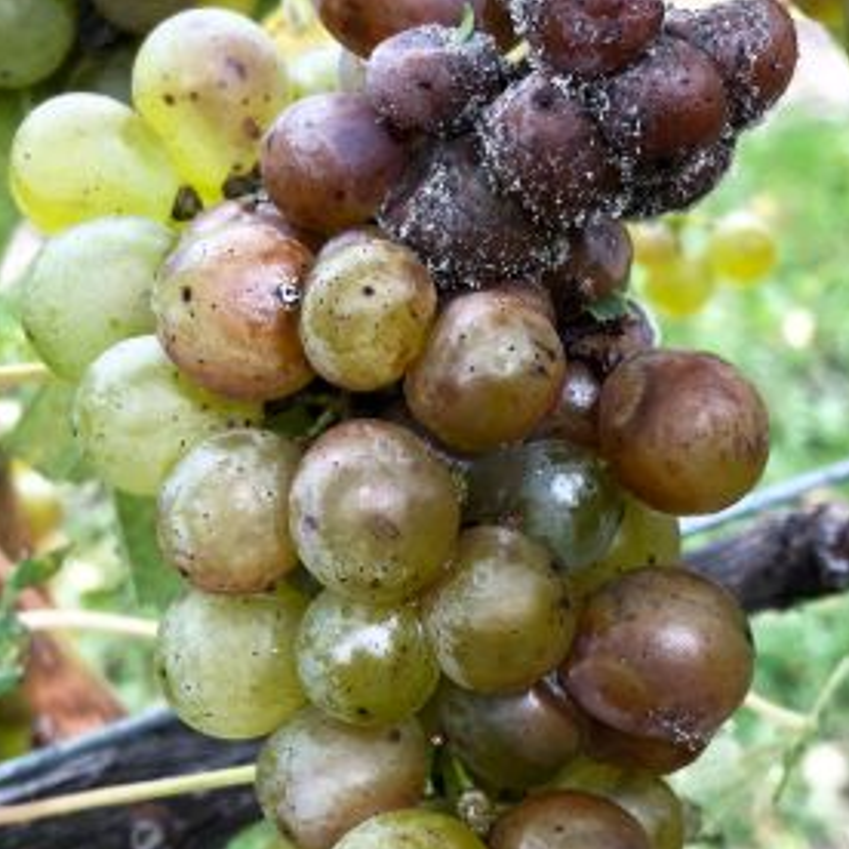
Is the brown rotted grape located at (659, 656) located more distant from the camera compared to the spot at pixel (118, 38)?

no

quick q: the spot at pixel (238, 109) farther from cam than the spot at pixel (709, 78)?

yes

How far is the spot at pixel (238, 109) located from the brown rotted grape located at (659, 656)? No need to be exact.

6cm

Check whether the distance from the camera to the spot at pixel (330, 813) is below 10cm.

no

